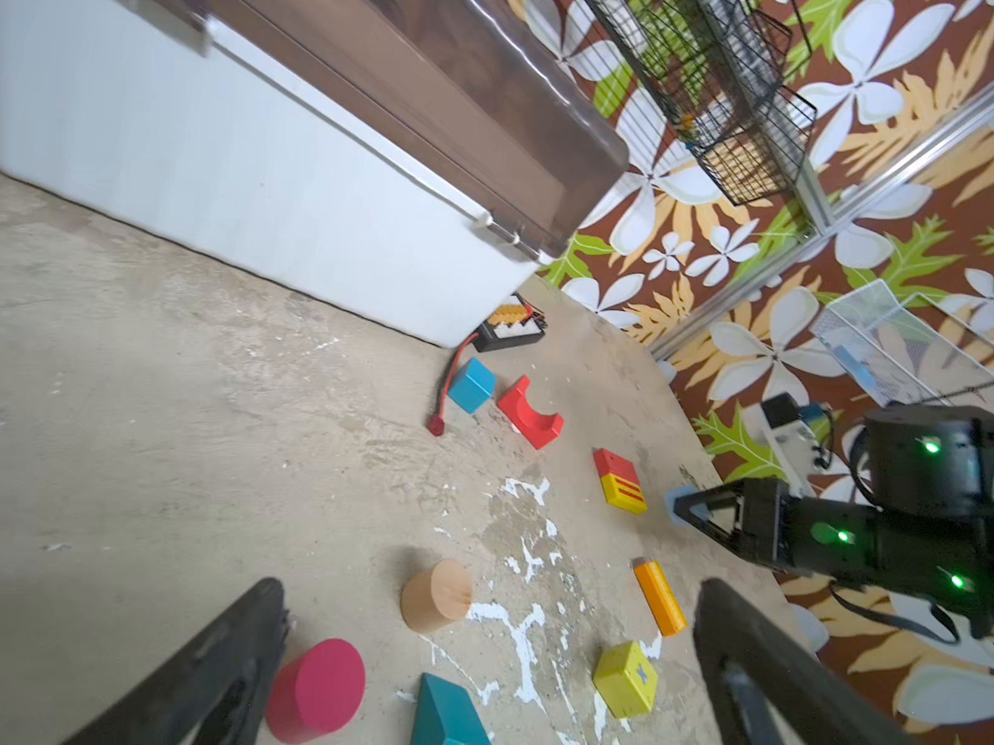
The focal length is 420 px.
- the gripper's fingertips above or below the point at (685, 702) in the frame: Above
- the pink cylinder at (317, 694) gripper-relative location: Left 2.6 inches / down 3.7 inches / forward 1.3 inches
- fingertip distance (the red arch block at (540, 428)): 12.6 inches
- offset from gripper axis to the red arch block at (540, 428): Right 2.1 inches / down 5.7 inches
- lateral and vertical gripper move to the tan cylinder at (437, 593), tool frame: Left 1.0 inches / down 4.4 inches
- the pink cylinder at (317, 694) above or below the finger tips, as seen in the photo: Below
